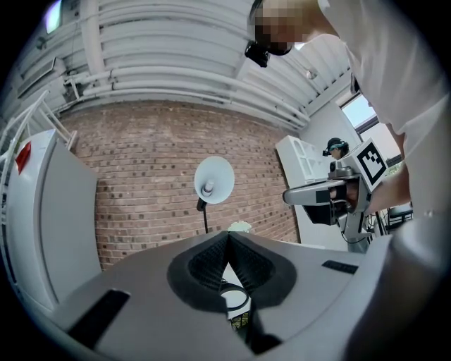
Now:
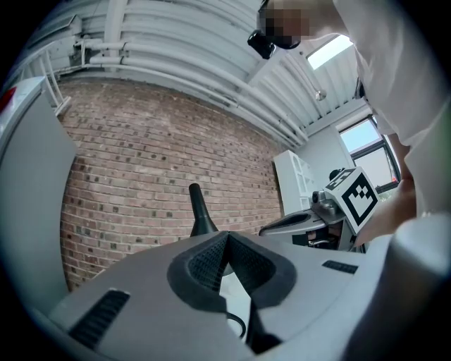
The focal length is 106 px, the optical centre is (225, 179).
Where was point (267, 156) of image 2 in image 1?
[269, 144]
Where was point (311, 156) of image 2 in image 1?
[315, 135]
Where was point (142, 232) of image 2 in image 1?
[166, 230]
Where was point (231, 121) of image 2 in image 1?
[228, 118]
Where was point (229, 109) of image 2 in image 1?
[223, 106]
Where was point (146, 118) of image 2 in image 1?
[150, 135]
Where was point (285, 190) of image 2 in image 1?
[290, 175]
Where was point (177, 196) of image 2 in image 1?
[190, 196]
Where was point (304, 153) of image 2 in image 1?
[308, 133]
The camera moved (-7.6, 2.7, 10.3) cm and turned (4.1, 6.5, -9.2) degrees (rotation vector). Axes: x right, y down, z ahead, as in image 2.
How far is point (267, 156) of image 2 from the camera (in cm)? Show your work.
Same point in image 1: (269, 144)
Lens distortion: small
Without the rotation = (269, 144) rotated by (-4.1, -6.5, 9.2) degrees = (259, 160)
Shift in x = 259 - 267 = -8 px, too small to triangulate
Estimated depth ≈ 157.1 cm
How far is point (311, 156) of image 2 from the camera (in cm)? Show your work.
Same point in image 1: (315, 135)
Lens distortion: too large to triangulate
Estimated depth ≈ 206.0 cm
